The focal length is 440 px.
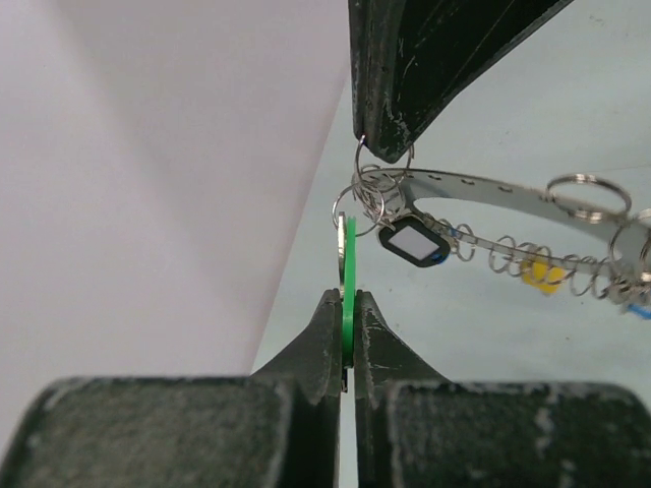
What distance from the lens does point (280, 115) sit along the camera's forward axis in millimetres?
709

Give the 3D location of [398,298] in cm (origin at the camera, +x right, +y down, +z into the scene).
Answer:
(8.7, 6.5, 51.8)

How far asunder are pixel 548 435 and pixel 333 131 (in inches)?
29.26

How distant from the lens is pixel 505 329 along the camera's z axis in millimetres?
402

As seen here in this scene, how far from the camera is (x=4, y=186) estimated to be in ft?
1.696

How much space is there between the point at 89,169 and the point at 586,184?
56.2cm

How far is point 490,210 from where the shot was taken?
455 millimetres

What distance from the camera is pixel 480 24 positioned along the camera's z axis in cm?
11.6

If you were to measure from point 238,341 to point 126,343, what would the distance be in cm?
16.1

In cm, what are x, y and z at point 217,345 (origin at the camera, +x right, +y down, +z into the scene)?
(-16.3, 15.4, 67.7)

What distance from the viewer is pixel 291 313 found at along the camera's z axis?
671mm

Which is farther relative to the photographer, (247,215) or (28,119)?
(247,215)

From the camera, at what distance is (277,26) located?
0.694 meters

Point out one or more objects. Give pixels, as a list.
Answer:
- keyring [522, 193]

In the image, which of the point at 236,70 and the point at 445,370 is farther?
the point at 236,70

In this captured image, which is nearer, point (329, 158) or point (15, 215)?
point (15, 215)

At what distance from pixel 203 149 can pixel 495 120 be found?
401 millimetres

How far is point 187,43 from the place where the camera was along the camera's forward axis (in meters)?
0.618
